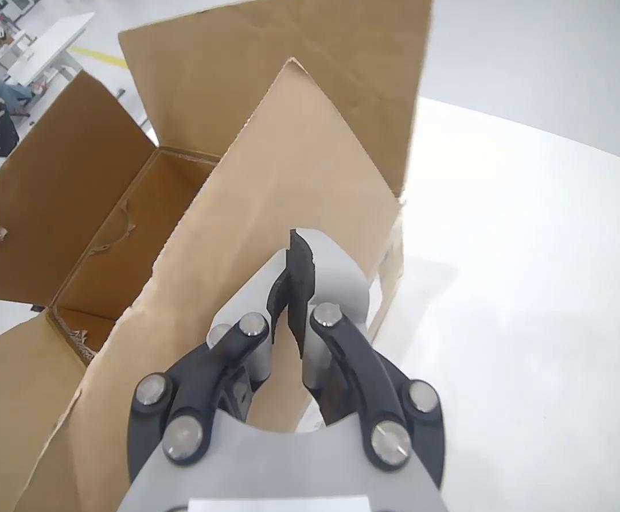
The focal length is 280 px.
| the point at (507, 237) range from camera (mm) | 320 |
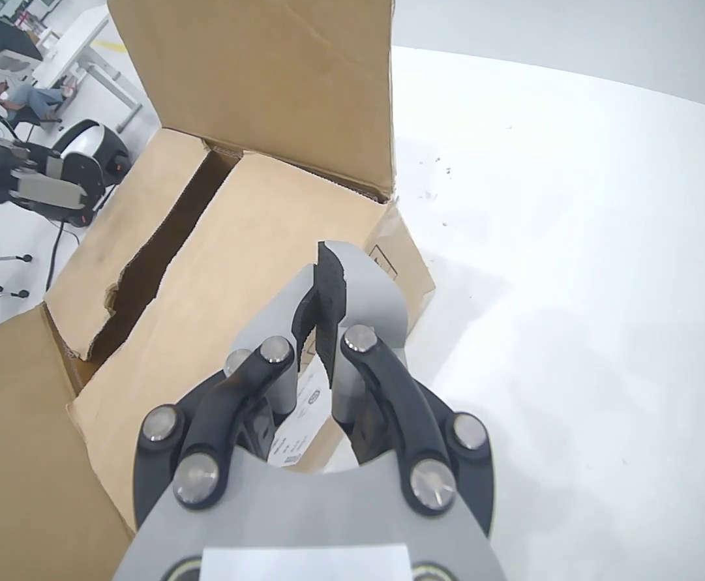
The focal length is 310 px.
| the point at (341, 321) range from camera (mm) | 96 |
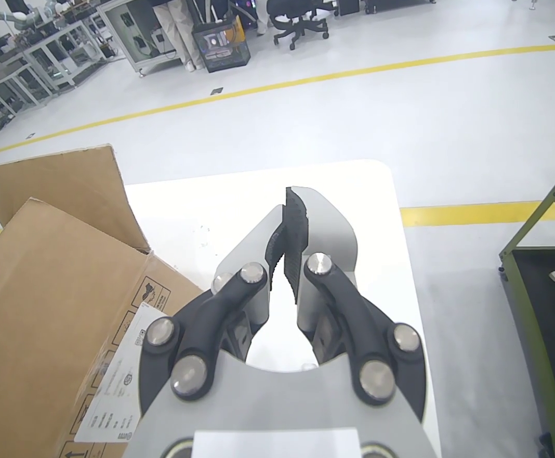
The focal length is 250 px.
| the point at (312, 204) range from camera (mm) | 109 |
